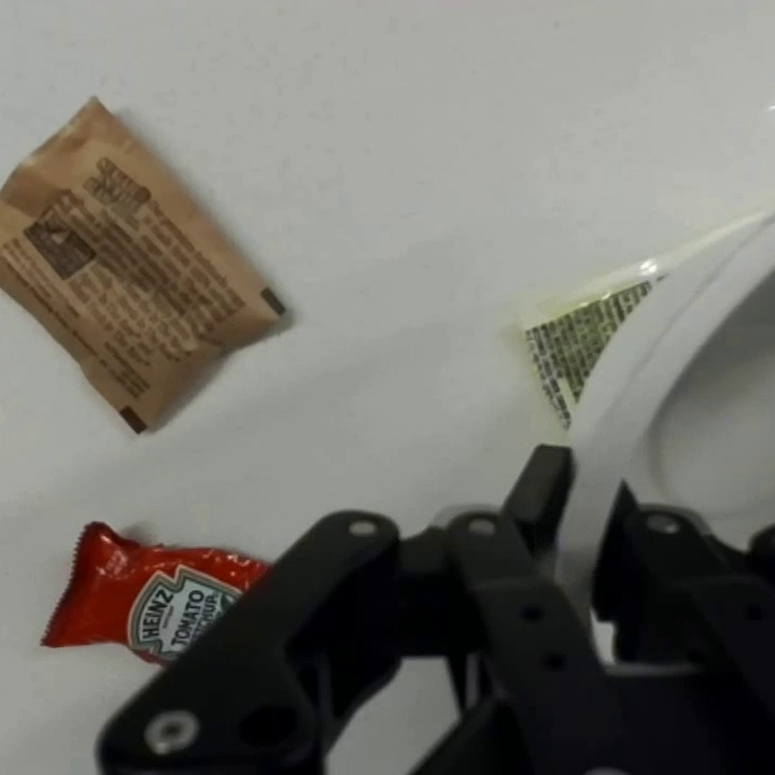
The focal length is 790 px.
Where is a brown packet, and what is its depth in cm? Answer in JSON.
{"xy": [93, 238], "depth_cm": 17.6}
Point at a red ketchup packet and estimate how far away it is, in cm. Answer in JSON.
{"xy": [150, 593], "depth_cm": 19.7}
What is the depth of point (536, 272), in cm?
19.5
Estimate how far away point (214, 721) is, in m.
0.086
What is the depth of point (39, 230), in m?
0.177
